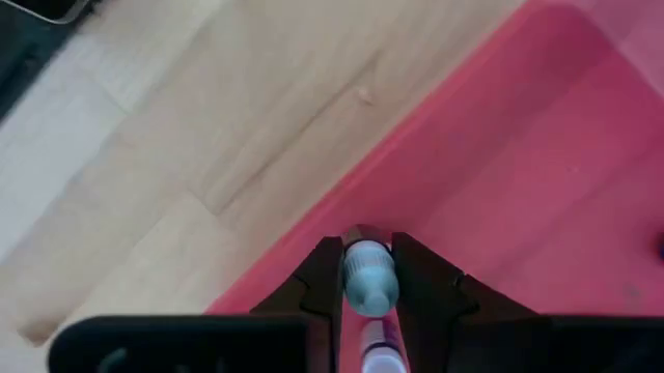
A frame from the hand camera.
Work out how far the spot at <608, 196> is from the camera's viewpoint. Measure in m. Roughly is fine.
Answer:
0.14
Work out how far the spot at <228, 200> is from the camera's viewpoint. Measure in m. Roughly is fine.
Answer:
0.16
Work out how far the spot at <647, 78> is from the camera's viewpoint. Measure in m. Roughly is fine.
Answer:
0.13
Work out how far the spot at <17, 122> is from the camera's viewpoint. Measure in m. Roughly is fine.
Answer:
0.16
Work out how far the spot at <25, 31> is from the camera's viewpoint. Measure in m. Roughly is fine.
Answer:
0.15
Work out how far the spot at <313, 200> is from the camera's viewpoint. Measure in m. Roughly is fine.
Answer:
0.15
